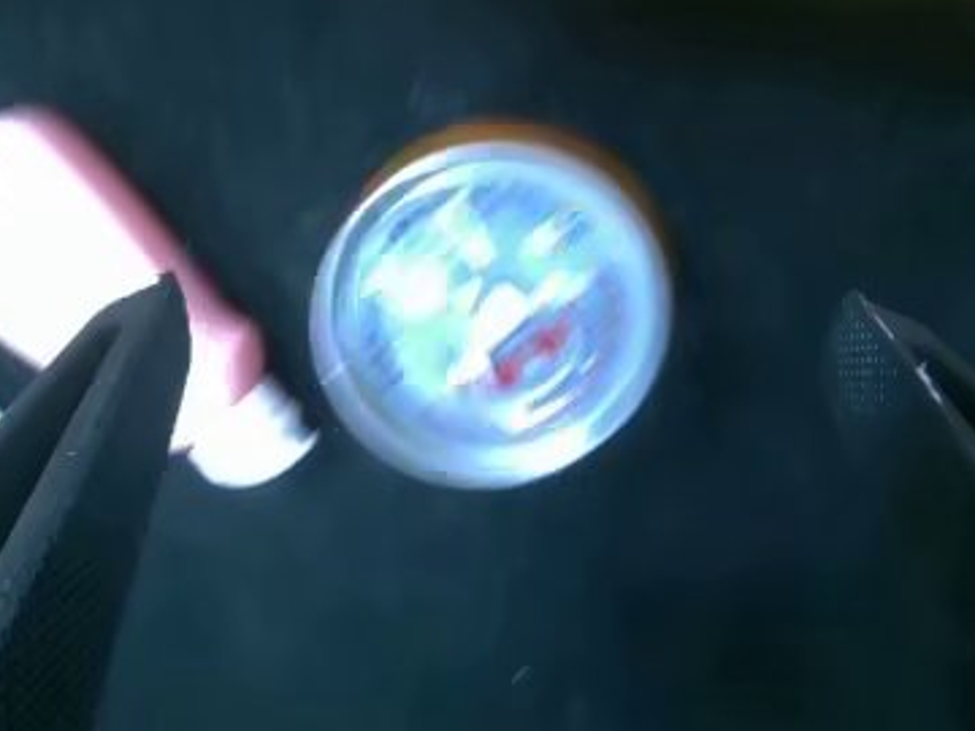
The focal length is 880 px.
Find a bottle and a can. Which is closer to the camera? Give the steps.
Bottle: at (41, 242), depth ≈ 22.3 cm
Can: at (491, 285), depth ≈ 14.7 cm
Depths: 14.7 < 22.3
Closer to the camera: can
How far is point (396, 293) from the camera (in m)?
0.149
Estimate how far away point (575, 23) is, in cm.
21.7
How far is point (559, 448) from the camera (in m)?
0.156
